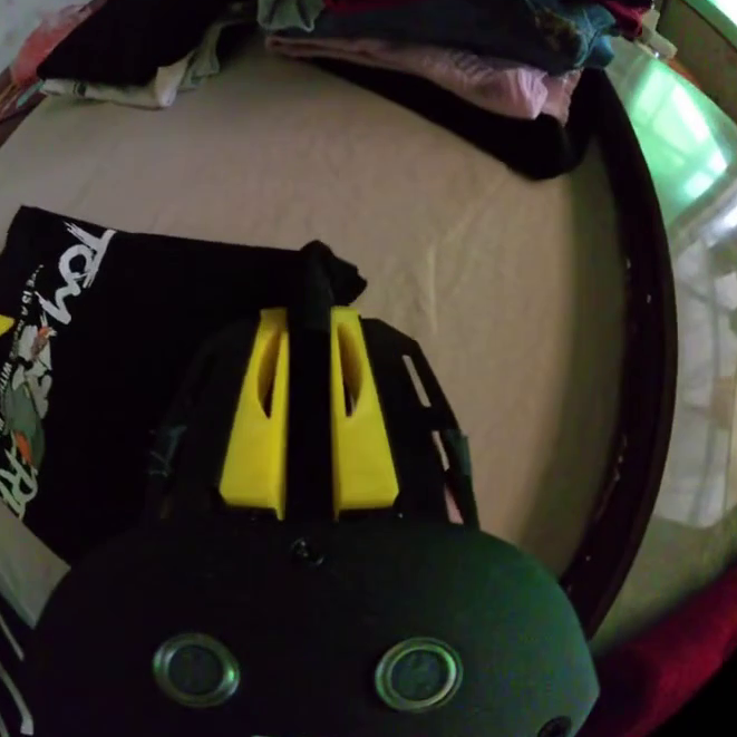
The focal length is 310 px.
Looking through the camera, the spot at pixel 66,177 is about 0.223 metres away.
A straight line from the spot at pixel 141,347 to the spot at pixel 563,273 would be 0.320 metres long.
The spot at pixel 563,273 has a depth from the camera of 0.209 metres.
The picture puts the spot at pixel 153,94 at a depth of 0.218 metres.
